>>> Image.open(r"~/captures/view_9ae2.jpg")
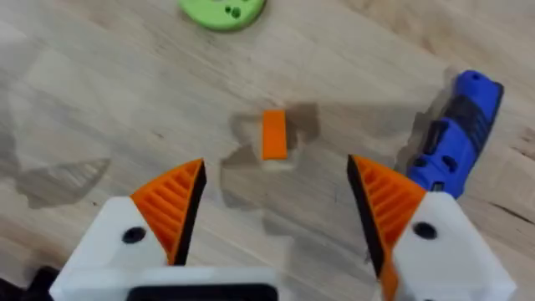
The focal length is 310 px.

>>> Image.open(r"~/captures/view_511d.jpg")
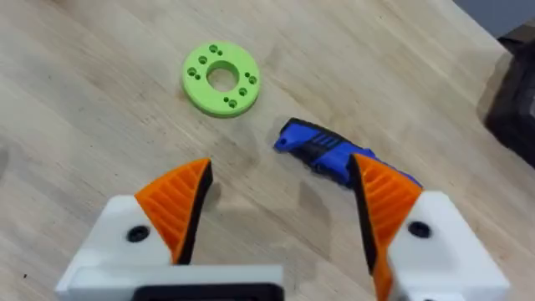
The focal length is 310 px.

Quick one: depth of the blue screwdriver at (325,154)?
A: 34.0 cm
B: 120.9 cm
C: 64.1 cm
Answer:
A: 34.0 cm
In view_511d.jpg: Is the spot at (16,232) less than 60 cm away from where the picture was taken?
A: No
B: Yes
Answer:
B: Yes
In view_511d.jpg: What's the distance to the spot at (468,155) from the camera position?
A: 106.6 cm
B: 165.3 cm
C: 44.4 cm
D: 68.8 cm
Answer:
C: 44.4 cm
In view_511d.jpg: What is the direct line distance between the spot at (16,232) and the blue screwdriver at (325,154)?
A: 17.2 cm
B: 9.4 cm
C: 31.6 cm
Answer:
C: 31.6 cm
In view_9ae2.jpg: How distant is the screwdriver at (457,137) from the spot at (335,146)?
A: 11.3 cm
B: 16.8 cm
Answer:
A: 11.3 cm
